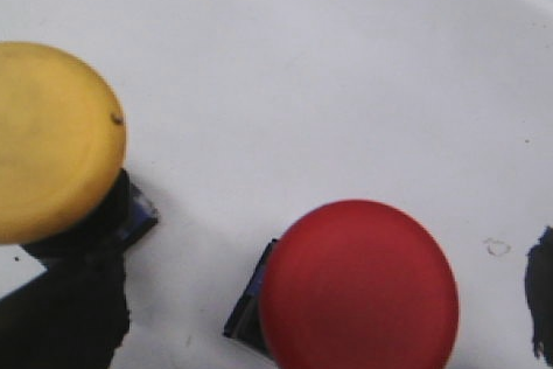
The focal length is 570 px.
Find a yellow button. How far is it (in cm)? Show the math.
Pixel: (40, 122)
Edges: (40, 44), (40, 238)
Apparent span = 238 - 44 = 194 px
True span ≈ 3.6 cm
Distance = focal length * true span / apparent span = 570 * 3.6 / 194 = 10.6 cm
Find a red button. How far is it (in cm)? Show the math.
Pixel: (358, 300)
Edges: (259, 307), (457, 307)
Apparent span = 457 - 259 = 198 px
True span ≈ 3.7 cm
Distance = focal length * true span / apparent span = 570 * 3.7 / 198 = 10.7 cm
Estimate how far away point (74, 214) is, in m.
0.100
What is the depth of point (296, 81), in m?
0.199
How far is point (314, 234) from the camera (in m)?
0.107
